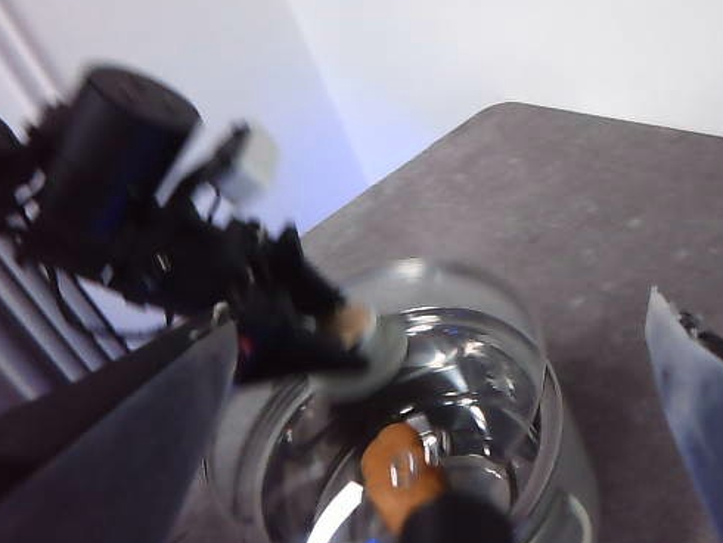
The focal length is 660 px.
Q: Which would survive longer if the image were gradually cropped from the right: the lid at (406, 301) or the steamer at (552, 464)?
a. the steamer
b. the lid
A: b. the lid
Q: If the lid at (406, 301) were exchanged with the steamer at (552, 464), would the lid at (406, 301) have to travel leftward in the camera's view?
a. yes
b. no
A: b. no
